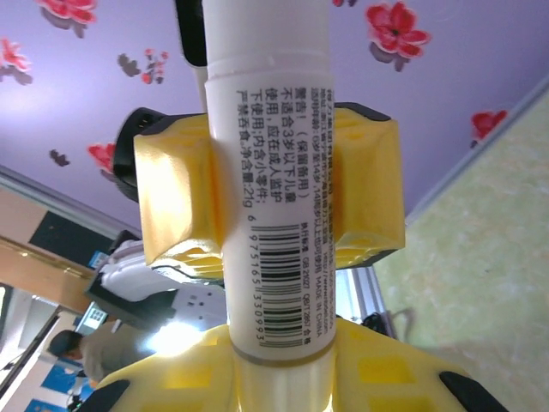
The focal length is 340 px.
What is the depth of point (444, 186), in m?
0.63
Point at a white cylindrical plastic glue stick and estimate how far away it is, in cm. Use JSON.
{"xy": [269, 92], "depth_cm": 5.4}
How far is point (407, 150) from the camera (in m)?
0.66
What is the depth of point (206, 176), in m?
0.06
